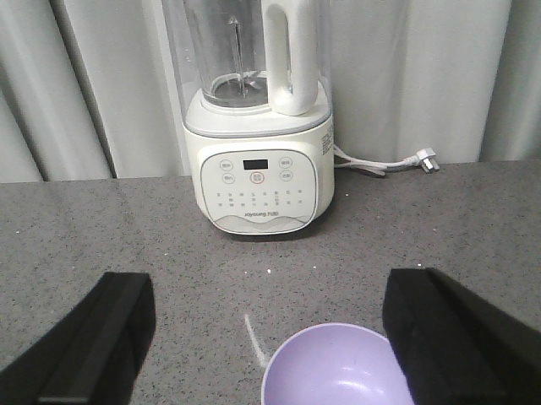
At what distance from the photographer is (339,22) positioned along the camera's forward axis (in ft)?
1.966

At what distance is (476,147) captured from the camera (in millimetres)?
690

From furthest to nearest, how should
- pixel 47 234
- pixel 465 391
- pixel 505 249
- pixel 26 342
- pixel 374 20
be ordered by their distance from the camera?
pixel 47 234 → pixel 374 20 → pixel 505 249 → pixel 26 342 → pixel 465 391

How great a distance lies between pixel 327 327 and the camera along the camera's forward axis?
39.8 centimetres

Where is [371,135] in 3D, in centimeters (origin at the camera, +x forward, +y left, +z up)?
(69.3, -16.9, 9.1)

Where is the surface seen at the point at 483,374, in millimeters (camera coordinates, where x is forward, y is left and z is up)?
(72, -37, -32)

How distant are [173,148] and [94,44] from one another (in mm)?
204

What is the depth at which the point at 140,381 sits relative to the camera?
430mm

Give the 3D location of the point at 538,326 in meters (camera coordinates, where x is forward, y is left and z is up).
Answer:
(0.441, -0.281, -0.144)

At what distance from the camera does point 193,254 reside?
0.578m

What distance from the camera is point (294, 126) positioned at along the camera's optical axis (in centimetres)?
49.9

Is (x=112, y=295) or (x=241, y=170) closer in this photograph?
(x=112, y=295)

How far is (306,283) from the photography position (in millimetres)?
516

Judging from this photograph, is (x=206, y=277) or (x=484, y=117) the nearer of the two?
(x=206, y=277)

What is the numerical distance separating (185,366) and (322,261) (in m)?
0.209

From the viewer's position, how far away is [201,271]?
549 mm

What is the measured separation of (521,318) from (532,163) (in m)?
0.340

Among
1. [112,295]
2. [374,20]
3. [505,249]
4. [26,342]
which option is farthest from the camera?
[374,20]

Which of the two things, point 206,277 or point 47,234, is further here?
point 47,234

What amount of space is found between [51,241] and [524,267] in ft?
2.121

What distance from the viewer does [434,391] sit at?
0.254ft

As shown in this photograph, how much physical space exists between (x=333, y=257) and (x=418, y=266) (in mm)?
105

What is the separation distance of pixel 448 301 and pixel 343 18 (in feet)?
1.882
